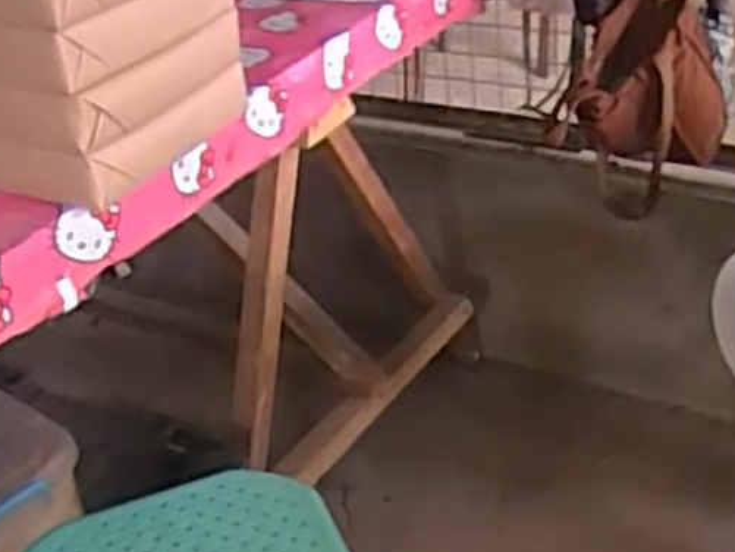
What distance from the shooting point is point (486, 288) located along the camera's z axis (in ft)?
6.647

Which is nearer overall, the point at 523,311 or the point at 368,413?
the point at 368,413

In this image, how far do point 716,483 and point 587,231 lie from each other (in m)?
0.472

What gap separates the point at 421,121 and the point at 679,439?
29.49 inches

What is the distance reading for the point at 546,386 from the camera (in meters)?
2.029

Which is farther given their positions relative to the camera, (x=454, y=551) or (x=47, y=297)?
(x=454, y=551)

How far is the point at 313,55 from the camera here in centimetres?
136.1

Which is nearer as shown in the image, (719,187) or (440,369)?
(719,187)

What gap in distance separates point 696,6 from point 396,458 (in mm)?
962

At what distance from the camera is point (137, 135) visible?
41.69 inches

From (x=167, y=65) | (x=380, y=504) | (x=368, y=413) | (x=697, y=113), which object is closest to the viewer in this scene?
(x=167, y=65)

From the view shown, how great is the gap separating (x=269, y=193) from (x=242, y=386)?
0.346 m

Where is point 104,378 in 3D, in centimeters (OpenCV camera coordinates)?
(-55.6, 21.5, 223.4)

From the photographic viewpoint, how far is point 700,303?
1.793 m

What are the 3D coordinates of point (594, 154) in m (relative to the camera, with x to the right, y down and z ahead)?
(0.393, -0.210, 1.823)

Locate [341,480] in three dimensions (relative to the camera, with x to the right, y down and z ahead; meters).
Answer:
(-0.049, 0.380, 1.970)

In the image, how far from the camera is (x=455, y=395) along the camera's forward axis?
2050 mm

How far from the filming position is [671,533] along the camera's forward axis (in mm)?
1706

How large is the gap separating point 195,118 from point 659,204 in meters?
0.908

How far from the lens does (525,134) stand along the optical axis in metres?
1.866

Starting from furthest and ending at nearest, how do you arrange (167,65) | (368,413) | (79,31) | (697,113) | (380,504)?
(380,504) > (368,413) > (697,113) > (167,65) > (79,31)

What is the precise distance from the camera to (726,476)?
177.5 cm

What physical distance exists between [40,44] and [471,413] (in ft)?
4.086
